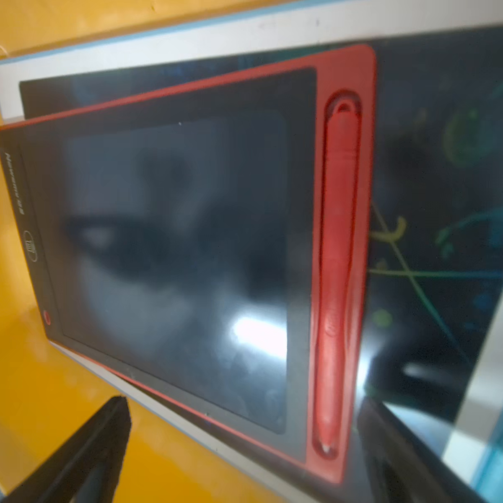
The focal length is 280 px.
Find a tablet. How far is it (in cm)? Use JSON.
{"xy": [190, 196], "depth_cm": 10.5}
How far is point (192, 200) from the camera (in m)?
0.105
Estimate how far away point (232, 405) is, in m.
0.122
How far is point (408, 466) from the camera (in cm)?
6.6
